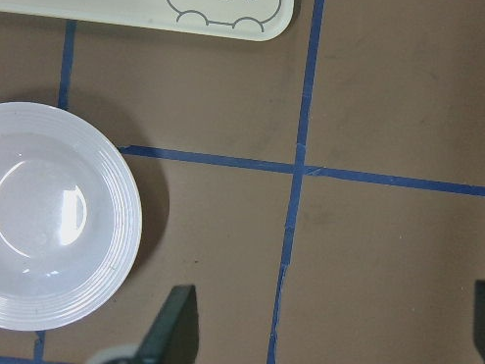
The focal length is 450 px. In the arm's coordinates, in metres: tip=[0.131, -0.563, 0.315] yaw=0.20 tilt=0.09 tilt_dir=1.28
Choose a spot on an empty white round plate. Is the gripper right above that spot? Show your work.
Empty white round plate: at (52, 218)
Where the gripper would land: (298, 180)
Error right in the picture ≈ -0.254 m
Error up in the picture ≈ -0.032 m
Picture right, in the arm's axes = (cos(yaw), sin(yaw)) = (cos(0.20), sin(0.20)) = (0.980, 0.199)
Picture up, in the arm's axes = (-sin(yaw), cos(yaw)) = (-0.199, 0.980)
Move = error right * picture right + error up * picture up = -0.254 * (0.980, 0.199) + (-0.032) * (-0.199, 0.980) = (-0.243, -0.082) m
New position = tip + move = (0.131, -0.563) + (-0.243, -0.082) = (-0.112, -0.645) m
Distance to move = sqrt((-0.243)^2 + (-0.082)^2) = 0.256 m
Lined up (within 0.02 m)? 0.256 >= 0.02, so no
